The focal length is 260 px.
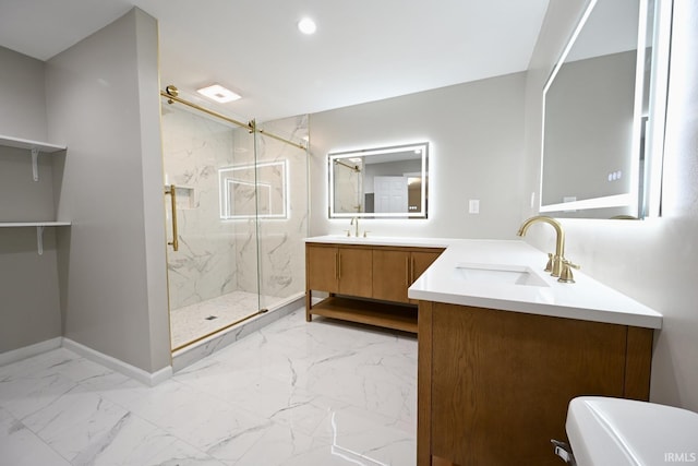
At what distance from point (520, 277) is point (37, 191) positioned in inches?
137

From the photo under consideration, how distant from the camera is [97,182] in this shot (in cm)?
185

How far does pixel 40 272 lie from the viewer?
7.00 ft

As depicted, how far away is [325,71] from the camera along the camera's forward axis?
2285mm

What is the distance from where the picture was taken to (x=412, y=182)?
2.76 m

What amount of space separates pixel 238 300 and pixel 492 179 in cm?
309

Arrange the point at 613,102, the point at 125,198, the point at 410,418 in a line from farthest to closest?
the point at 125,198, the point at 410,418, the point at 613,102

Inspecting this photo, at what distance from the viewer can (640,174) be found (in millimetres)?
701

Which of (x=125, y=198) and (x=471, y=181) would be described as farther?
(x=471, y=181)

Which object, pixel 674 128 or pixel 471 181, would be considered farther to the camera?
pixel 471 181

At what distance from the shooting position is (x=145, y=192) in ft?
5.33

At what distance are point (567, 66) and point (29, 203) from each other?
3.65m

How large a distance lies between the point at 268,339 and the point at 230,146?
2.22 meters

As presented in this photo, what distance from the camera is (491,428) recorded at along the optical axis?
0.85 m

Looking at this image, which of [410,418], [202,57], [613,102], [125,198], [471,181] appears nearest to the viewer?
[613,102]

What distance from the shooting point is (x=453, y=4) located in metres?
1.59

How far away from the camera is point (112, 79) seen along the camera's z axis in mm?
1698

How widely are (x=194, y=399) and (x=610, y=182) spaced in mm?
2248

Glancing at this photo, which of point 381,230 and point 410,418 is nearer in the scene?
point 410,418

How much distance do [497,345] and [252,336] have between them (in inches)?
85.4

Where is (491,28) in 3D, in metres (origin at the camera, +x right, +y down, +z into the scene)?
(0.97, -1.39, 1.79)

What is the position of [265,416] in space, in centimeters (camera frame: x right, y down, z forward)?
(-46, 101, 144)

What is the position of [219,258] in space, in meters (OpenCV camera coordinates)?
(-1.63, 0.32, 3.29)
